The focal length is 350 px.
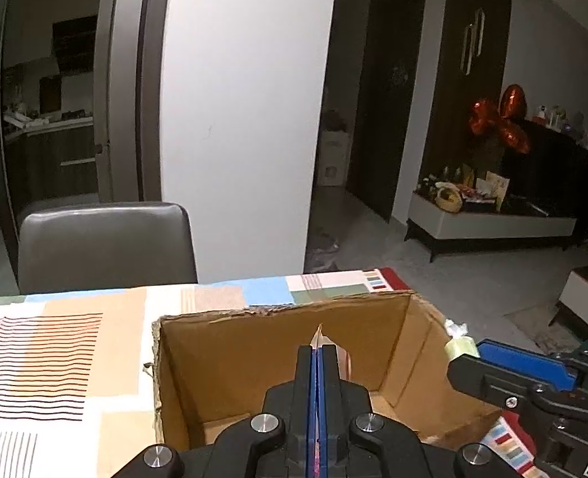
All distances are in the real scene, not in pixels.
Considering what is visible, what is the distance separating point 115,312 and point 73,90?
11.355 feet

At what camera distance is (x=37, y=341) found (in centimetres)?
38.5

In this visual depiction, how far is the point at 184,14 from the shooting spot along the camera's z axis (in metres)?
0.957

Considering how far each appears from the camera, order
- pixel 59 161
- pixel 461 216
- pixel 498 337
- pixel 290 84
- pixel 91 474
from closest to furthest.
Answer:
pixel 91 474 → pixel 290 84 → pixel 498 337 → pixel 461 216 → pixel 59 161

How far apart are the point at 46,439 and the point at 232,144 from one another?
1117mm

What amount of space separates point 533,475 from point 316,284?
0.447 metres

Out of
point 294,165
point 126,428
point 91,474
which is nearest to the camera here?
point 91,474

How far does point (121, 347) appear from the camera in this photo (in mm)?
405

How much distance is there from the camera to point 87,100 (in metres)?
2.815

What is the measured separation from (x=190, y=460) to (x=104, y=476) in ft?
0.970

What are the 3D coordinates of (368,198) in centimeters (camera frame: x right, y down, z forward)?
(69.7, -39.2, 319.6)

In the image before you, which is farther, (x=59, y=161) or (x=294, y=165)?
(x=59, y=161)

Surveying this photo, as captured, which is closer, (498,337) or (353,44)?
(498,337)

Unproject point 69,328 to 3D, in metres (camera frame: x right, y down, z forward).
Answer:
(-0.336, 0.124, 0.421)

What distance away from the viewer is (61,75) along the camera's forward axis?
104.12 inches

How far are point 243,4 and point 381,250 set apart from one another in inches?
71.45

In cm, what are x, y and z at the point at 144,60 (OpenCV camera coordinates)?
(-51.9, -62.1, 99.7)

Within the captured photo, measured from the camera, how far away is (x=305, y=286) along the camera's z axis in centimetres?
57.7

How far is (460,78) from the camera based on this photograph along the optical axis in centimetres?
207.9

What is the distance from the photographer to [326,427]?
0.075 m

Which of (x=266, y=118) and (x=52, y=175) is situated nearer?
(x=266, y=118)

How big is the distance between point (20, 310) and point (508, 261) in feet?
9.610

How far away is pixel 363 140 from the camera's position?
10.566ft
